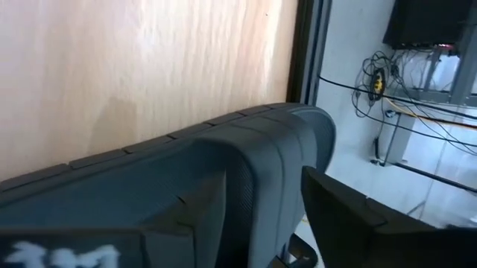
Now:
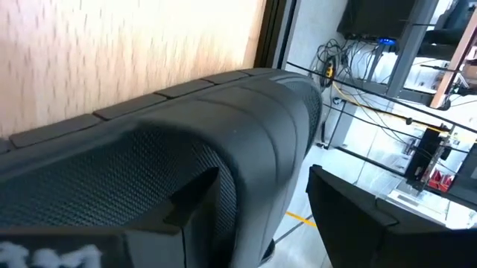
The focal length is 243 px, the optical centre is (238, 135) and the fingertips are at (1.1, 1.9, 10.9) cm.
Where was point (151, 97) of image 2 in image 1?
[201, 125]
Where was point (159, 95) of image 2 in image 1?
[206, 124]
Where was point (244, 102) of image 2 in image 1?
[264, 128]
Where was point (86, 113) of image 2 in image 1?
[162, 135]
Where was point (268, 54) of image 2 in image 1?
[298, 86]
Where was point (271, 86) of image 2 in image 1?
[287, 116]
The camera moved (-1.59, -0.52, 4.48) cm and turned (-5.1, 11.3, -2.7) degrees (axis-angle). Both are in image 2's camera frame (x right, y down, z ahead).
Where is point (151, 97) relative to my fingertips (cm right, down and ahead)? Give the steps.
Match in image 1: (201, 125)
Lens distortion: small
Corrected for the turn = (201, 125) rotated by (5.1, -11.3, 2.7) degrees = (150, 99)
Disparity in y = 99 − 97 = 2 px, too small to triangulate
Estimated depth ≈ 12.3 cm
Right of the camera = (x − centre x) × depth / focal length = (151 − 238) × 12.3 / 243 = -4.4 cm
Down from the camera = (y − centre y) × depth / focal length = (97 − 135) × 12.3 / 243 = -1.9 cm
Offset = (right, down, depth) − fingertips = (-4.4, -1.9, 12.3) − (1.1, 1.9, 10.9) = (-5.5, -3.8, 1.4) cm
Would the fingertips close on that exact spot? no
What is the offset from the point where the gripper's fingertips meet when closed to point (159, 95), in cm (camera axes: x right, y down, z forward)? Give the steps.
Match in image 1: (206, 124)
Lens distortion: small
Corrected for the turn = (206, 124) rotated by (5.1, -11.3, 2.7) degrees = (156, 98)
Disparity in x = 156 − 159 = -3 px, too small to triangulate
Estimated depth ≈ 12.6 cm
Right of the camera = (x − centre x) × depth / focal length = (159 − 238) × 12.6 / 243 = -4.1 cm
Down from the camera = (y − centre y) × depth / focal length = (95 − 135) × 12.6 / 243 = -2.1 cm
Offset = (right, down, depth) − fingertips = (-4.1, -2.1, 12.6) − (1.1, 1.9, 10.9) = (-5.2, -4.0, 1.7) cm
Would the fingertips close on that exact spot? no
